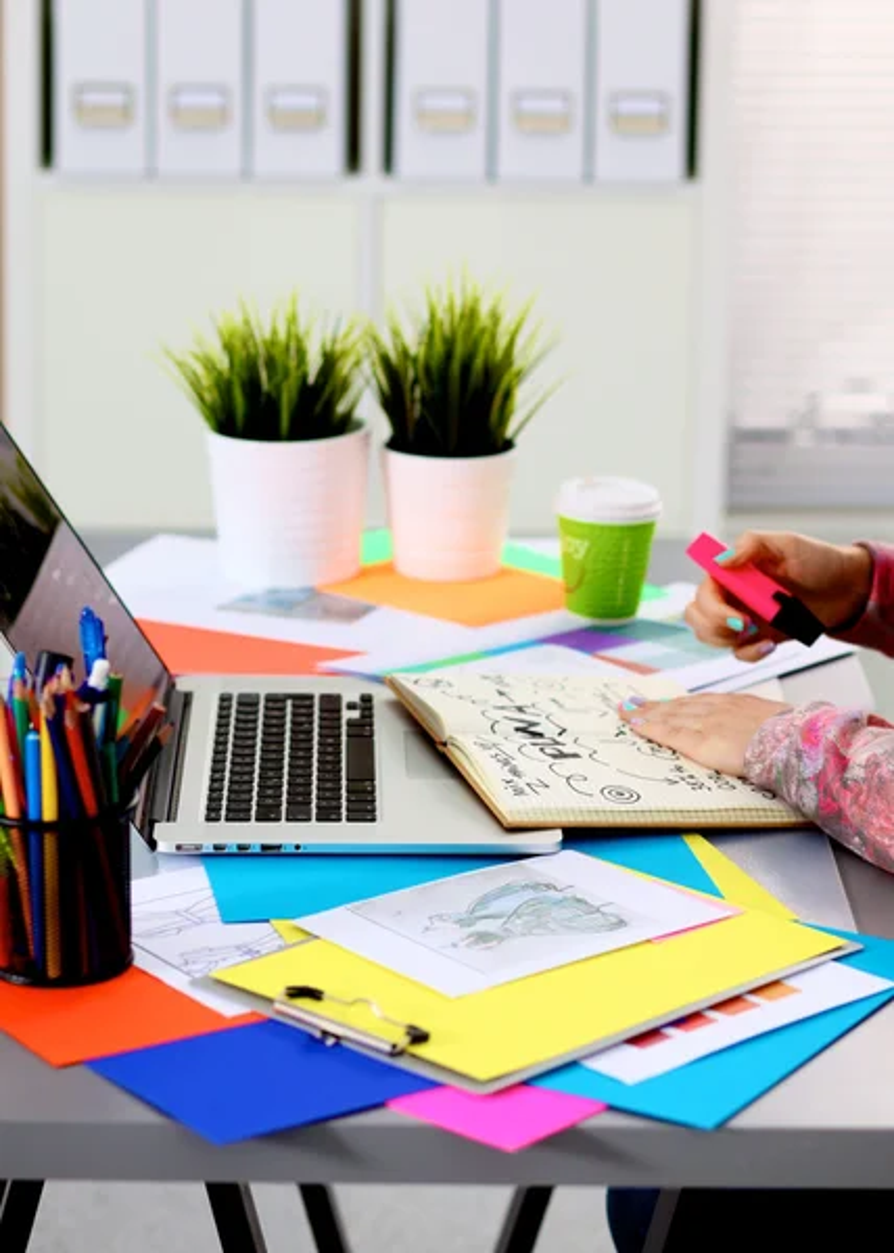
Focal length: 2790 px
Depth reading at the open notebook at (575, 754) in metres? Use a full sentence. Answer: Measured from the camera, the open notebook at (575, 754) is 1.72 meters away.
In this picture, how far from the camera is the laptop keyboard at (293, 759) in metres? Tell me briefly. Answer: The depth of the laptop keyboard at (293, 759) is 1.72 meters.
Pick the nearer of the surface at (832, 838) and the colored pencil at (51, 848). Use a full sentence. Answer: Comparing the surface at (832, 838) with the colored pencil at (51, 848), the nearer to the camera is the colored pencil at (51, 848).
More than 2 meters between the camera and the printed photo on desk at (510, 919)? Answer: No
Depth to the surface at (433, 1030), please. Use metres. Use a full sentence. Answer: The distance between the lens and the surface at (433, 1030) is 1.36 meters.
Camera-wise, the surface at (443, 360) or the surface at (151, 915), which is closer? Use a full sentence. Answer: In this photo, of the surface at (443, 360) and the surface at (151, 915), the one closer to the camera is the surface at (151, 915).
